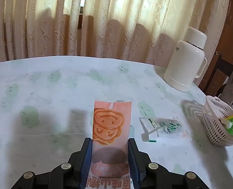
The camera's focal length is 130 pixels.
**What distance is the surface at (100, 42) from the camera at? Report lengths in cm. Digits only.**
77.5

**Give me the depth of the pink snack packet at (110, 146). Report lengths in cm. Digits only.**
10.6

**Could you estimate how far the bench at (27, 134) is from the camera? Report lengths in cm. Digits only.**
18.7

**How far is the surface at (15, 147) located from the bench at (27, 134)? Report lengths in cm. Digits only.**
3.6

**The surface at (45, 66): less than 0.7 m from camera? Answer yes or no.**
yes

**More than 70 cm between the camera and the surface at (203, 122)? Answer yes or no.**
no

